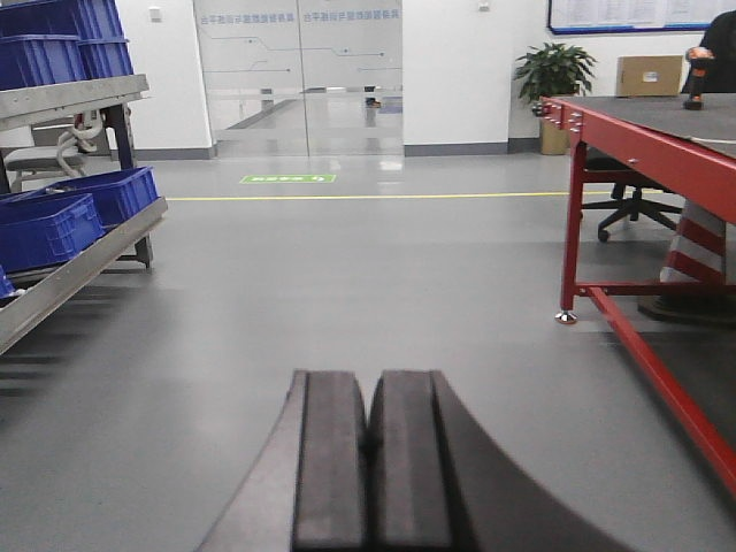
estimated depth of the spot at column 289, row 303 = 2.4 m
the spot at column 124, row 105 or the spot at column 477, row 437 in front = the spot at column 477, row 437
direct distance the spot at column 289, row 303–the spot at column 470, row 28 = 3.5 m
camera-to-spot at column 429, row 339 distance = 2.0 m
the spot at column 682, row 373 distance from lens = 1.8 m
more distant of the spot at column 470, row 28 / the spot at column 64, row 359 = the spot at column 470, row 28
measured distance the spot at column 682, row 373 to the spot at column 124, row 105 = 2.4 m
